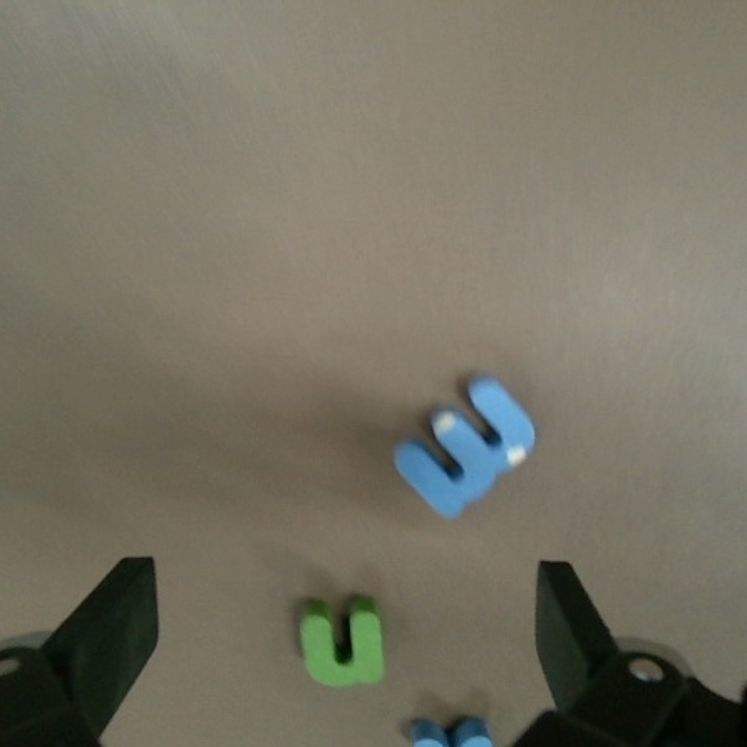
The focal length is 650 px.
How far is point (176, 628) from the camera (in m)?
0.195
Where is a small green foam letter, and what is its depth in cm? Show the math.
Position in the image: (339, 662)
Edge pixels: (301, 645), (381, 639)
Size in pixels = sqrt((381 - 301)^2 + (645 - 639)^2) = 80 px
Physical size: about 2.4 cm
Distance = focal length * physical size / size in pixels = 650 * 2.4 / 80 = 19.5 cm
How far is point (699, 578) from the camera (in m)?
0.196
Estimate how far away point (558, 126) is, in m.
0.169
